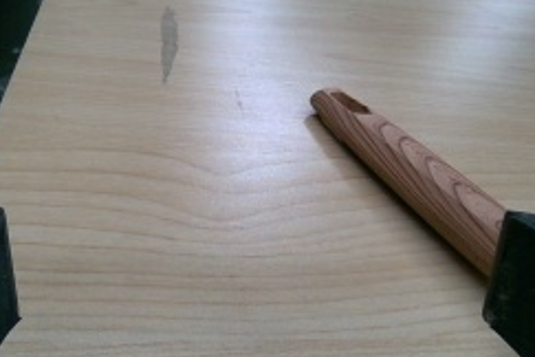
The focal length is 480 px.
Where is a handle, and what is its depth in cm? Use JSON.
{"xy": [441, 195], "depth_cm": 16.4}
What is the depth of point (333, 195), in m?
0.18
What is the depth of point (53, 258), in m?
0.15
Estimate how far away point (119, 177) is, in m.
0.18
